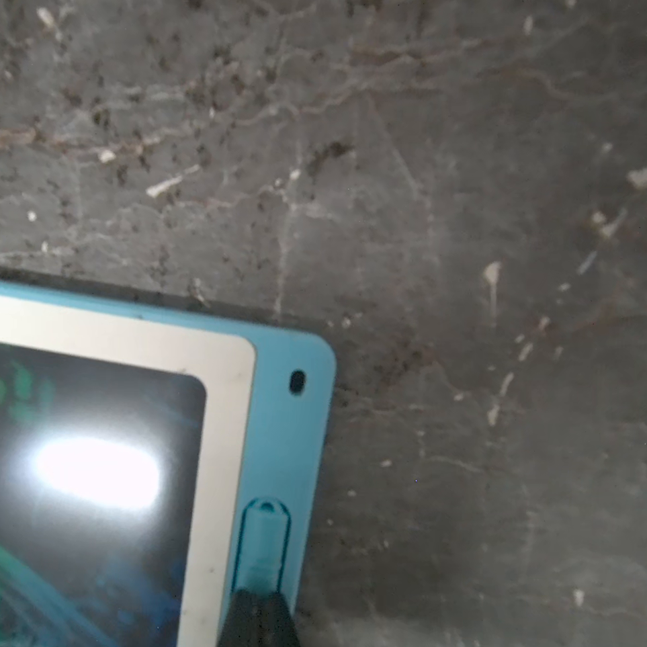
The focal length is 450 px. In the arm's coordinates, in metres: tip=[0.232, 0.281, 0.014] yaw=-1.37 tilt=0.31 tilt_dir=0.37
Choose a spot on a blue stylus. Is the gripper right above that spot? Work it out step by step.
Blue stylus: pixel (263, 539)
Spot straight below the gripper: (276, 594)
Gap right in the image ~ -0.003 m
Gap up in the image ~ 0.015 m
Image right, in the arm's axes = (cos(yaw), sin(yaw)) = (cos(-1.37), sin(-1.37)) = (0.199, -0.980)
Image up, in the arm's axes = (-sin(yaw), cos(yaw)) = (0.980, 0.199)
Move = gap right * image right + gap up * image up = -0.003 * (0.199, -0.980) + 0.015 * (0.980, 0.199) = (0.014, 0.006) m
Target = tip + move = (0.232, 0.281) + (0.014, 0.006) = (0.246, 0.287) m
Length of the move = sqrt(0.014**2 + 0.006**2) = 0.015 m
Lined up (within 0.02 m)? 0.015 < 0.02, so yes
